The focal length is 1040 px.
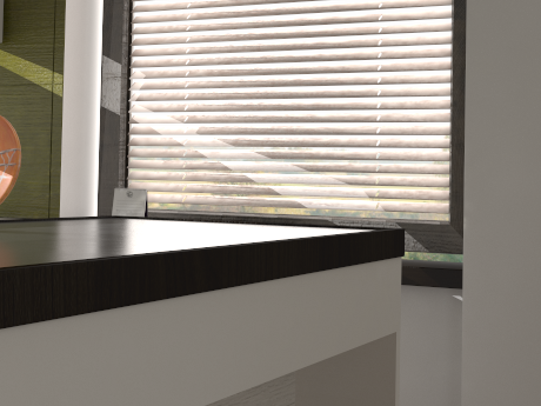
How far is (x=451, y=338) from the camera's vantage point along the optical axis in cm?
265

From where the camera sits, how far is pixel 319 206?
118 inches

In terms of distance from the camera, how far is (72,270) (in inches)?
40.6

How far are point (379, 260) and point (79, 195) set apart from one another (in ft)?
5.05

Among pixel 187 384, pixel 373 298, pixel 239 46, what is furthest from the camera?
pixel 239 46

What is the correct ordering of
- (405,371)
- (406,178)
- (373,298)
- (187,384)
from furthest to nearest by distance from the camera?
(406,178)
(405,371)
(373,298)
(187,384)

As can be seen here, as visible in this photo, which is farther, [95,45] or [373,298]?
[95,45]

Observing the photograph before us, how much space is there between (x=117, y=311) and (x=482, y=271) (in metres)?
1.53

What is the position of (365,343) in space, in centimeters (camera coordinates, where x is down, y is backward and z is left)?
(24, -186, -16)

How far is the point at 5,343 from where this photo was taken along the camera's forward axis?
95cm

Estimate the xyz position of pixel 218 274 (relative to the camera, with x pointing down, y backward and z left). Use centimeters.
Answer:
(9, -132, 7)

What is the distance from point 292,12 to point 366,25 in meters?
10.4

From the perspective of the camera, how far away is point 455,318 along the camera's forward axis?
8.67 feet

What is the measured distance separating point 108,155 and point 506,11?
53.0 inches

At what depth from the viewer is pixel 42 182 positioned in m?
3.15

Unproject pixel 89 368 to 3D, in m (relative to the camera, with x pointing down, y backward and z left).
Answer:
(0.17, -1.07, 0.19)

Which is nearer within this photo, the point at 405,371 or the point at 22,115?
the point at 405,371

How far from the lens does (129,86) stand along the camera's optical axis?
3.25 m

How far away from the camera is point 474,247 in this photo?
8.22 feet

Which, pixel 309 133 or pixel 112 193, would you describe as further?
pixel 112 193

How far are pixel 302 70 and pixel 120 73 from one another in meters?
0.60

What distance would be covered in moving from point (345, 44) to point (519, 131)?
68 centimetres

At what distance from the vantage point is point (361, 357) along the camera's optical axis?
205cm
